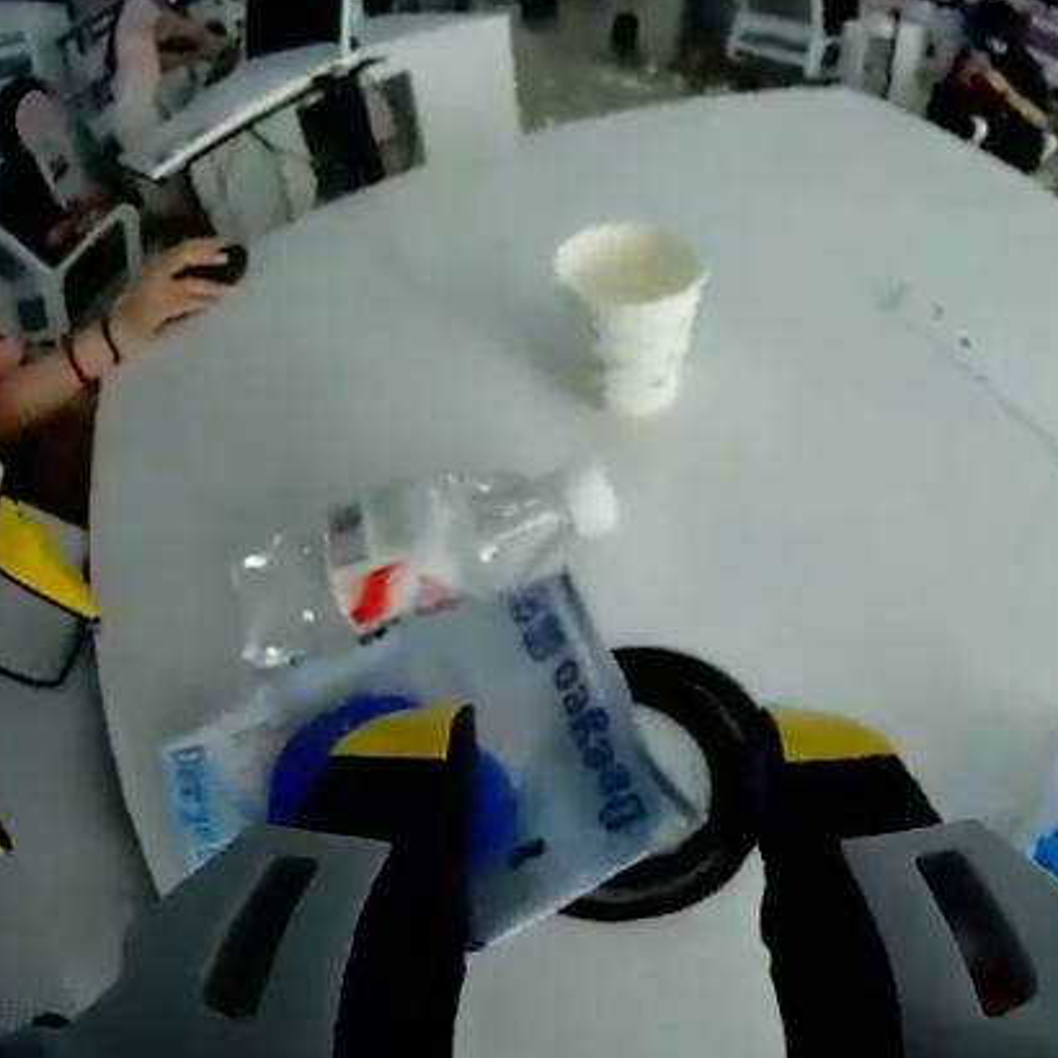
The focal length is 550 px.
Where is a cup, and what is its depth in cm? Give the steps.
Location: (630, 316)
Opposite edges: (592, 330), (703, 287)
Span in the image = √((703 − 592)² + (330 − 287)²) = 119 px
Real span ≈ 5.3 cm
Depth = focal length × real span / span in the image = 550 × 5.3 / 119 = 24.5 cm
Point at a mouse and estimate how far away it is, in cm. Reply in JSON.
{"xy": [218, 272], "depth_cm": 37.9}
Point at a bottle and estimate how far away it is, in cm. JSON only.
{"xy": [419, 556], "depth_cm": 18.8}
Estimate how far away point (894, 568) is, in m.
0.234
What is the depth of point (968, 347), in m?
0.328
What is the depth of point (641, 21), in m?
2.990
